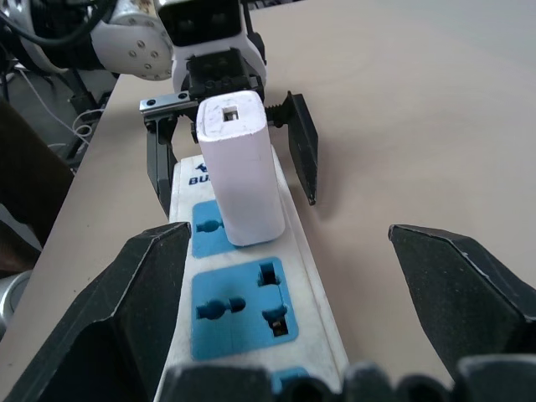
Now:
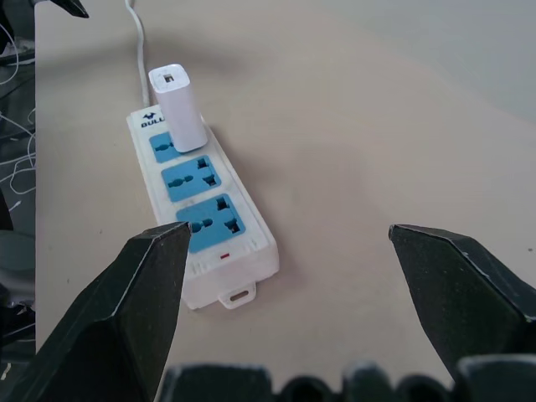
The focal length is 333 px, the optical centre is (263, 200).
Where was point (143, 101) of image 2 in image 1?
hidden
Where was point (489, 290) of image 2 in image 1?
on the gripper
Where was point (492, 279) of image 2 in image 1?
on the gripper
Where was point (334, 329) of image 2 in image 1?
out of view
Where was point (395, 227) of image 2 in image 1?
on the gripper
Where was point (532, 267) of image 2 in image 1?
out of view
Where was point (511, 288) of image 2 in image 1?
on the gripper
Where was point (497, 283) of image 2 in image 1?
on the gripper
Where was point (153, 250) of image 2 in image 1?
on the gripper
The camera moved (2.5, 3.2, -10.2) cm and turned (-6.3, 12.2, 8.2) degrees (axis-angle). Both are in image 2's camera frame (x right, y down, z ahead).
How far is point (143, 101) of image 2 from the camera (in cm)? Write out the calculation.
Match in image 1: hidden, so can't triangulate
Depth ≈ 33.1 cm
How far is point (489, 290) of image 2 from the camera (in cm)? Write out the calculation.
Match in image 1: it moves with the camera, so can't triangulate
Depth ≈ 6.2 cm
